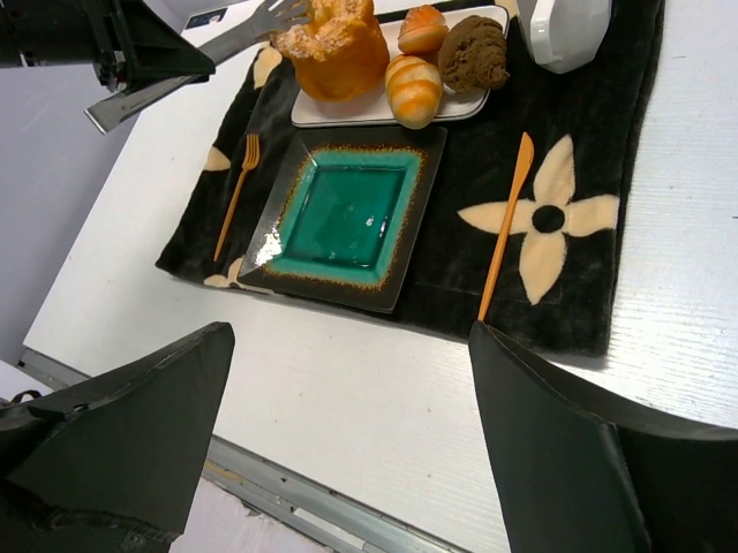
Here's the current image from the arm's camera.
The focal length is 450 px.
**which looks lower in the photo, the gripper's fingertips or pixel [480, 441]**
Pixel [480, 441]

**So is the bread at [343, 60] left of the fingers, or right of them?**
Left

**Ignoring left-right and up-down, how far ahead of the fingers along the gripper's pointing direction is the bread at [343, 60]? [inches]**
15.7 inches

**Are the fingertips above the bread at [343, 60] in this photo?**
No

